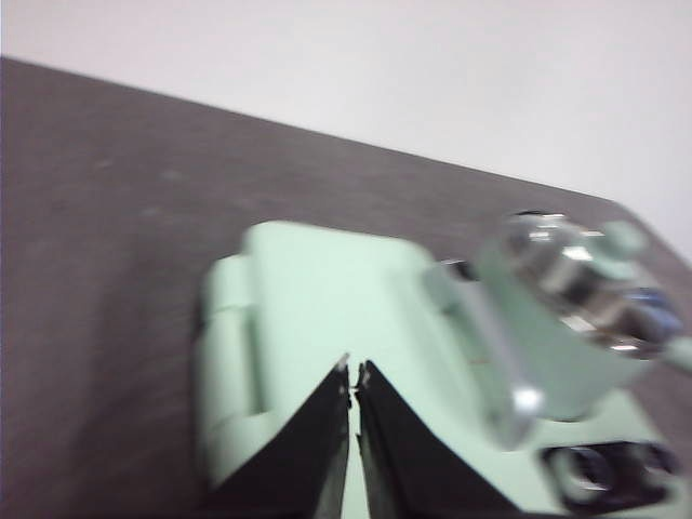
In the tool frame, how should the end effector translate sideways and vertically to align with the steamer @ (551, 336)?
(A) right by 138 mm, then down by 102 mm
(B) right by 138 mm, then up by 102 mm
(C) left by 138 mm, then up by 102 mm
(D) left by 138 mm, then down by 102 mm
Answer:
(A) right by 138 mm, then down by 102 mm
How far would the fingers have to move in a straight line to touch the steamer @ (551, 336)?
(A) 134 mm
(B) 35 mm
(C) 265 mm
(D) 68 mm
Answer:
(C) 265 mm
